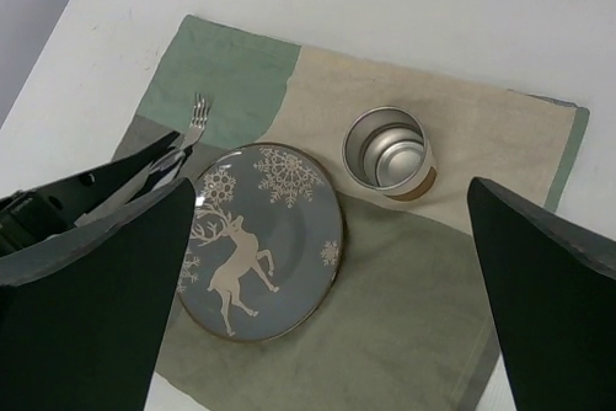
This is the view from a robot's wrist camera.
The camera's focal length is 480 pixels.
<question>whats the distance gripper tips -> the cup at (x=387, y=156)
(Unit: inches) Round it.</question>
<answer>Roughly 14 inches.</answer>
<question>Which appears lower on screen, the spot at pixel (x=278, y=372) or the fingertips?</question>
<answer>The spot at pixel (x=278, y=372).</answer>
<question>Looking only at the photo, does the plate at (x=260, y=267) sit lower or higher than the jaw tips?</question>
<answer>Lower.</answer>
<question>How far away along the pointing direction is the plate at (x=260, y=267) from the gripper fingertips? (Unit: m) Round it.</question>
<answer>Roughly 0.14 meters.</answer>
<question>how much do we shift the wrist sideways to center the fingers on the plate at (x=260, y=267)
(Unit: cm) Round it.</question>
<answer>Left by 8 centimeters.</answer>
